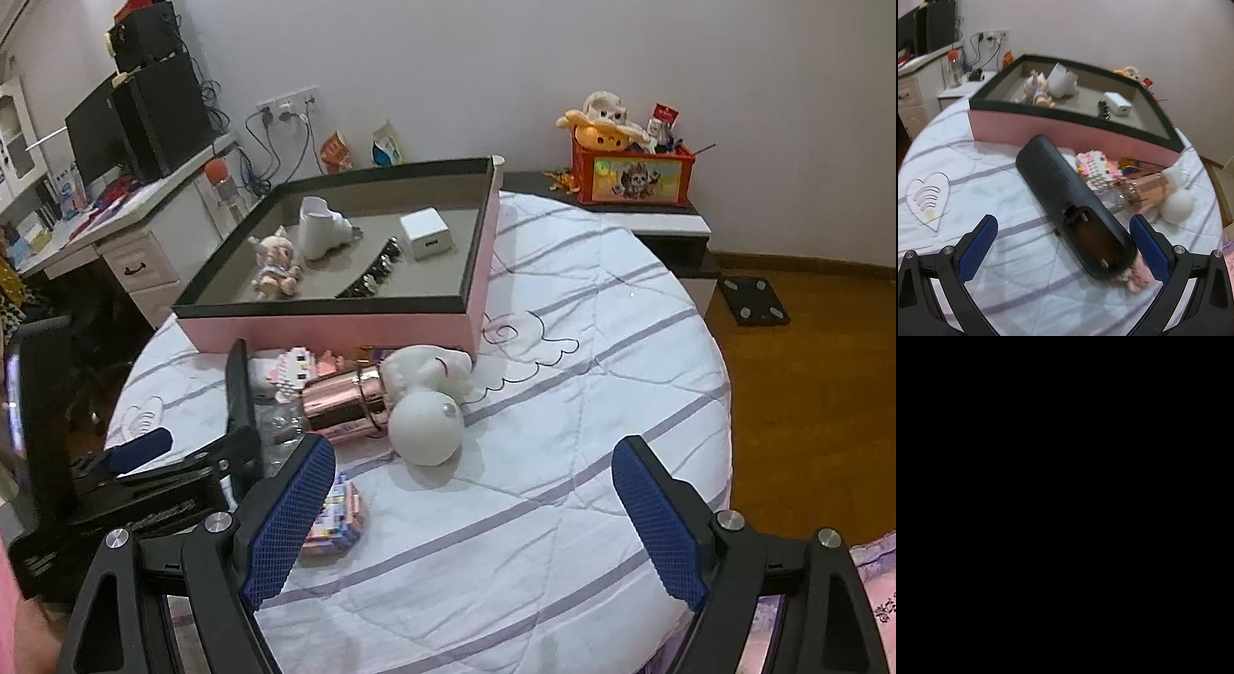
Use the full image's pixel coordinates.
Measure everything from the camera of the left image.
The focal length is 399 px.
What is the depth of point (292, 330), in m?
0.287
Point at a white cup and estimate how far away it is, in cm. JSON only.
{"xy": [321, 228], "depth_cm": 37.5}
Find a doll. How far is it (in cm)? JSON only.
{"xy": [276, 270], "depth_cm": 34.9}
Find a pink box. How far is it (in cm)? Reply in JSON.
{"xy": [374, 331], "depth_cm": 27.6}
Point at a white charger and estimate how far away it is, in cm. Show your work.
Location: (424, 233)
Endpoints: (406, 241), (448, 226)
Size in the image = √((448 - 406)² + (241 - 226)²) = 45 px
Real size ≈ 4.2 cm
Distance from the camera = focal length × real size / size in the image = 399 × 4.2 / 45 = 37.2 cm
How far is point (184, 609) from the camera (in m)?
0.155
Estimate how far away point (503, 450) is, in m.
0.234
